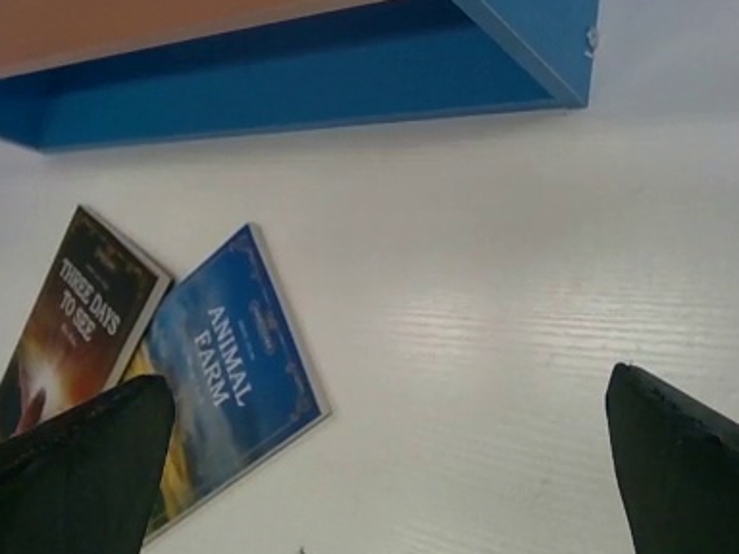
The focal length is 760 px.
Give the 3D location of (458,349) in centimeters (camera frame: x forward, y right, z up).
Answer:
(40.6, 4.8, -3.9)

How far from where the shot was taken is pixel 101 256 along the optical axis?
23.25 inches

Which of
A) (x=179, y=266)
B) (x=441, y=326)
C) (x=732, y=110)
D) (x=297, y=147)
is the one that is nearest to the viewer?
(x=732, y=110)

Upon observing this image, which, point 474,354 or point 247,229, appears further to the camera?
point 247,229

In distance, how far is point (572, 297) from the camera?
37.2cm

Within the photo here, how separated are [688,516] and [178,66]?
1.800 feet

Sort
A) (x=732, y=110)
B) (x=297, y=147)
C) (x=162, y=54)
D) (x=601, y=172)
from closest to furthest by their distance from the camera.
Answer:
(x=732, y=110) < (x=601, y=172) < (x=297, y=147) < (x=162, y=54)

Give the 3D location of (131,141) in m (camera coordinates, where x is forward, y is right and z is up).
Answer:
(0.600, -0.183, 0.105)

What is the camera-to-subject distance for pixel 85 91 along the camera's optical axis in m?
0.648

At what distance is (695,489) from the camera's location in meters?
0.100

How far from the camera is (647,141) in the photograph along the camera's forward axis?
364 millimetres

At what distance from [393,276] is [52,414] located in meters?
0.309

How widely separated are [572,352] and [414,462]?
10.7cm

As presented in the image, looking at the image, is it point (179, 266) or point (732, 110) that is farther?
point (179, 266)

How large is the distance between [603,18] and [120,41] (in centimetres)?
24.9

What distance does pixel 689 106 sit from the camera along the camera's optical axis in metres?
0.353

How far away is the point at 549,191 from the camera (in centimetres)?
39.0

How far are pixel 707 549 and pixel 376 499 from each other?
33.8cm

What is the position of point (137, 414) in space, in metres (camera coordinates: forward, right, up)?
(0.132, -0.040, -0.024)

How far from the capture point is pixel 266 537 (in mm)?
461

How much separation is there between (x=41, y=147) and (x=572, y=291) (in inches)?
19.61

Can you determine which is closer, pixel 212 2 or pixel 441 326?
pixel 212 2

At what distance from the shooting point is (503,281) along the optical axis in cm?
39.7
